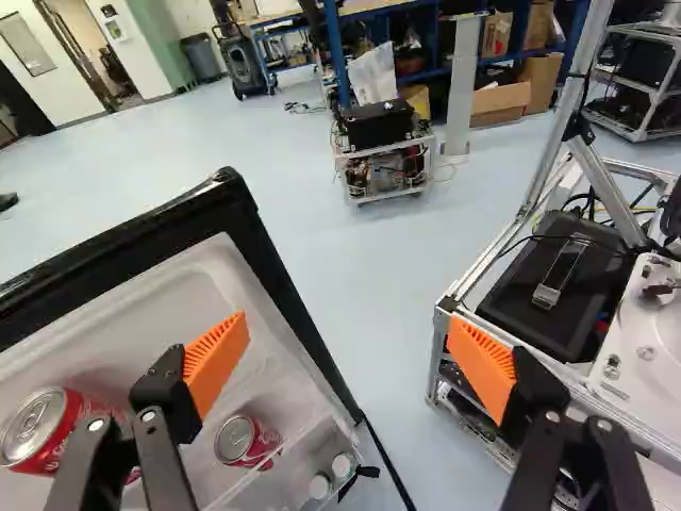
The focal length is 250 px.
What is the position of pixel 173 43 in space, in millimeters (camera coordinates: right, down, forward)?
(-3943, -4949, 5462)

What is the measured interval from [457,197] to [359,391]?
118.9 centimetres

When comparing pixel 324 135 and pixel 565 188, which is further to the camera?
pixel 324 135

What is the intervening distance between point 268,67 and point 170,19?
3887 millimetres

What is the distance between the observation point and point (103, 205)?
2265 millimetres

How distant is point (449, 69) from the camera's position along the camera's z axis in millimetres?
1865

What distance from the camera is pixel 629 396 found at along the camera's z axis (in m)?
0.262

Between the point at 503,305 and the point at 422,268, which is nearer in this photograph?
the point at 503,305

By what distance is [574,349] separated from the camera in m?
0.350

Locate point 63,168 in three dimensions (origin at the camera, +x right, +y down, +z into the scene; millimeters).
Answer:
(-3962, -1338, 3352)

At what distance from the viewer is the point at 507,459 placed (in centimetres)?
64.7

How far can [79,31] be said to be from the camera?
192.62 inches

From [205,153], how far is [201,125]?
126.3 cm

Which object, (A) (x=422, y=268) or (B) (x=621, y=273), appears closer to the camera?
(B) (x=621, y=273)

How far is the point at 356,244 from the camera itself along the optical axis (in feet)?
4.404

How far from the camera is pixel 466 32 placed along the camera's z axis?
4.480ft

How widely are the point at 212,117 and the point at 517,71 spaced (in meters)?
3.881
